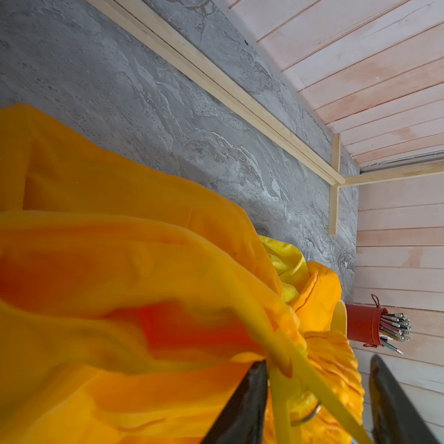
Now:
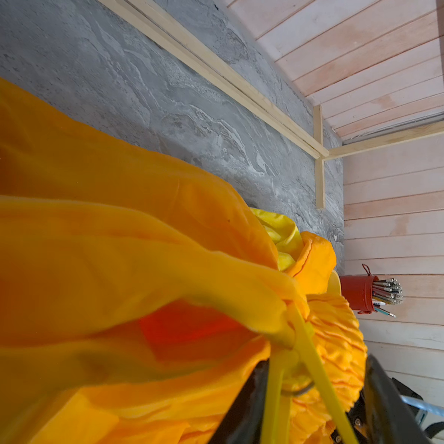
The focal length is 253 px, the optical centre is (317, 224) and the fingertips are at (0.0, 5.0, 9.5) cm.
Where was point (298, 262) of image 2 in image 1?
[302, 295]
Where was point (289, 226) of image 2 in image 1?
[296, 256]
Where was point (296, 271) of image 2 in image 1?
[299, 305]
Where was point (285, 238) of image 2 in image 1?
[291, 268]
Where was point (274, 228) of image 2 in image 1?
[281, 257]
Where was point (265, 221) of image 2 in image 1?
[272, 250]
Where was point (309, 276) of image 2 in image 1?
[312, 310]
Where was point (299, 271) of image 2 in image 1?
[302, 305]
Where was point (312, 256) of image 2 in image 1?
[317, 288]
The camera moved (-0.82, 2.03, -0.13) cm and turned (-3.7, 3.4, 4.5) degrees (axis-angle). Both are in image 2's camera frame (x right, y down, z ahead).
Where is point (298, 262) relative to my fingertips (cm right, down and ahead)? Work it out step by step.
Same point in image 1: (302, 295)
Lens distortion: small, but non-square pixels can throw off triangulation
Depth by eye: about 31.3 cm
Right of the camera: about -2.4 cm
Down from the camera: about 4.4 cm
From the fingertips = (right, down, depth) - fingertips = (-2.4, 4.4, 31.3) - (0.0, 5.0, 9.5) = (-2.4, -0.6, 21.8) cm
Between the fingers? no
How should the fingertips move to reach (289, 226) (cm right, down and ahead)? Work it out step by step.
Same point in image 1: (296, 256)
Lens distortion: small, but non-square pixels can throw off triangulation
Depth by eye: about 34.8 cm
Right of the camera = (x - centre x) * depth / focal length = (289 - 317) * 34.8 / 253 = -3.9 cm
Down from the camera = (y - centre y) * depth / focal length = (226 - 224) * 34.8 / 253 = 0.3 cm
From the fingertips = (right, down, depth) - fingertips = (-3.9, 0.3, 34.8) - (0.0, 5.0, 9.5) = (-3.9, -4.7, 25.3) cm
Between the fingers? no
